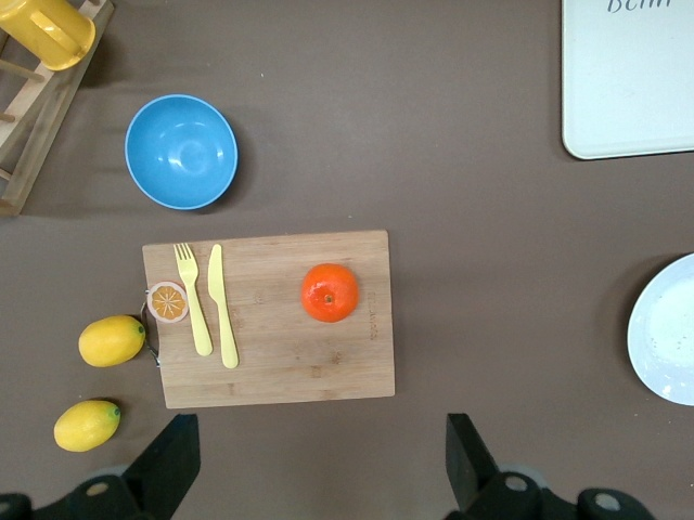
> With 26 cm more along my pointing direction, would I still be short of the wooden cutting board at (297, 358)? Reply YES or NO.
YES
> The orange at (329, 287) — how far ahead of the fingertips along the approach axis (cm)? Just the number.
35.1
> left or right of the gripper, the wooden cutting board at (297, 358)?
left
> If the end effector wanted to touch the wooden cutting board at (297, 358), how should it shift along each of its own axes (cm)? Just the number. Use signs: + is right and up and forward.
-6.4, -10.5, 41.7
